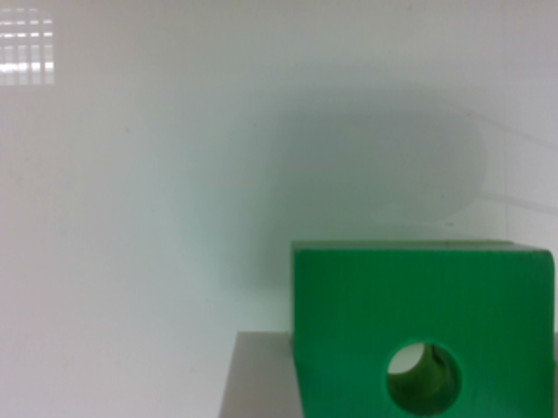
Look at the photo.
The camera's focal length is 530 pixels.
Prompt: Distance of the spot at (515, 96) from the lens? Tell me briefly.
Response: Approximately 17.1 cm.

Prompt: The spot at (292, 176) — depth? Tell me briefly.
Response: It's 17.2 cm away.

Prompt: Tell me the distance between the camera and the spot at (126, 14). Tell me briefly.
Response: 16.9 cm from the camera.

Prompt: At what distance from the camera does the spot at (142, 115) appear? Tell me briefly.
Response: The depth is 17.1 cm.

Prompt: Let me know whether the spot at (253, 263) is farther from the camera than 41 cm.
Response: nope

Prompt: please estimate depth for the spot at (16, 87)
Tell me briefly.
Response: It's roughly 17.1 cm from the lens.

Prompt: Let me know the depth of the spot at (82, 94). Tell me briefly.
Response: 17.1 cm from the camera.

